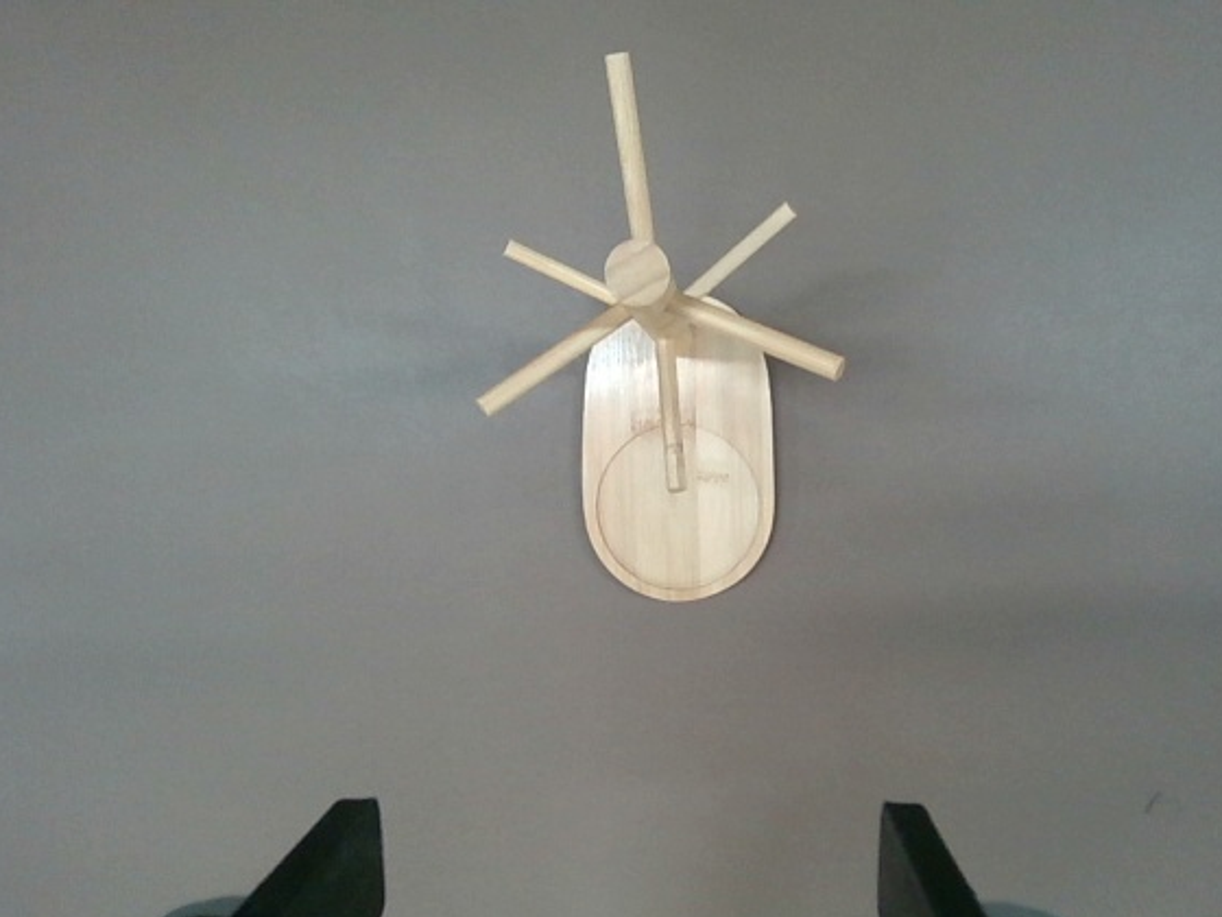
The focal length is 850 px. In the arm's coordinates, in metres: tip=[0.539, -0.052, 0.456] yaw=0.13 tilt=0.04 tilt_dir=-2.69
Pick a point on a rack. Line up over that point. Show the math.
Rack: at (673, 468)
Where the gripper would land: (695, 555)
Error right in the picture: about -0.006 m
Error up in the picture: about 0.067 m
Picture right, in the arm's axes = (cos(yaw), sin(yaw)) = (cos(0.13), sin(0.13)) = (0.992, 0.130)
Picture up, in the arm's axes = (-sin(yaw), cos(yaw)) = (-0.130, 0.992)
Move = error right * picture right + error up * picture up = -0.006 * (0.992, 0.130) + 0.067 * (-0.130, 0.992) = (-0.015, 0.066) m
New position = tip + move = (0.539, -0.052) + (-0.015, 0.066) = (0.524, 0.014) m
Distance to move = sqrt((-0.015)^2 + 0.066^2) = 0.068 m
Lined up already (within 0.02 m)? 0.068 >= 0.02, so no
